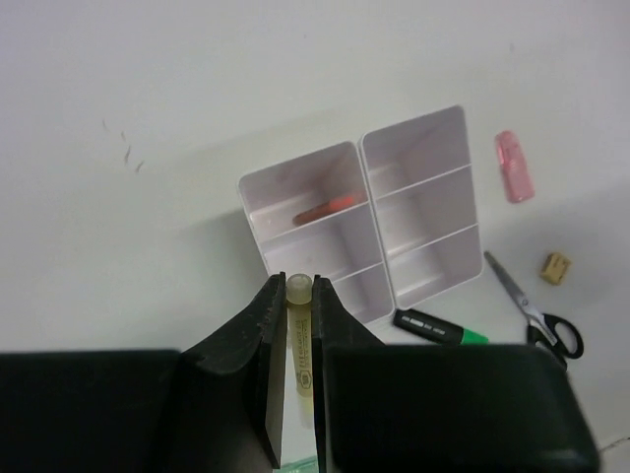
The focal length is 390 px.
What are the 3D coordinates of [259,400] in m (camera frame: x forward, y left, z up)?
(0.077, 0.012, -0.033)

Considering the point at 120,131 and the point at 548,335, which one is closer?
the point at 120,131

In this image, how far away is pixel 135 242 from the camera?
0.38 meters

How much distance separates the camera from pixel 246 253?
39.8cm

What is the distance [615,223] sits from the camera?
46.9 centimetres

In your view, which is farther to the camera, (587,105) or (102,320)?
(587,105)

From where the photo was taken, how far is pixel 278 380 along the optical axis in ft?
0.36

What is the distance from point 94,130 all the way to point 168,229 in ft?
0.41

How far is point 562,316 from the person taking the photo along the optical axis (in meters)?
0.44

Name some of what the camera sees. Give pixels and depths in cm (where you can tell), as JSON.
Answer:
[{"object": "orange pen", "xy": [327, 208]}, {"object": "thin yellow pen", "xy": [299, 345], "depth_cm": 17.1}]

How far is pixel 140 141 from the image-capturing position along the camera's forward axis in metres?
0.40

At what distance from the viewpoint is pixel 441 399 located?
1.22 inches

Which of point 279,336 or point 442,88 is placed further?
point 442,88

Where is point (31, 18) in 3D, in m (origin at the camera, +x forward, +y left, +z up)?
(0.392, 0.294, 0.224)

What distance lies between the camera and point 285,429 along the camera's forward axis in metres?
0.38

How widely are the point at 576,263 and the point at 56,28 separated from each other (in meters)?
0.63

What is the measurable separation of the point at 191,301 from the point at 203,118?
19.1 cm

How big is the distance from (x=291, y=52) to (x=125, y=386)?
1.496 ft
